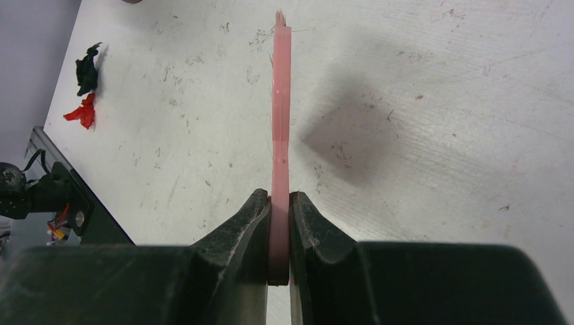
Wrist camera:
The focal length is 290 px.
1. Give me the depth of the pink brush seen at [281, 101].
0.156 metres
2. How far off is point [124, 56] from whoever took this picture?
0.537 metres
3. Point [343, 137] is how far from the camera?
0.284 metres
4. Point [257, 131] closer than 0.6 metres to the lens?
yes
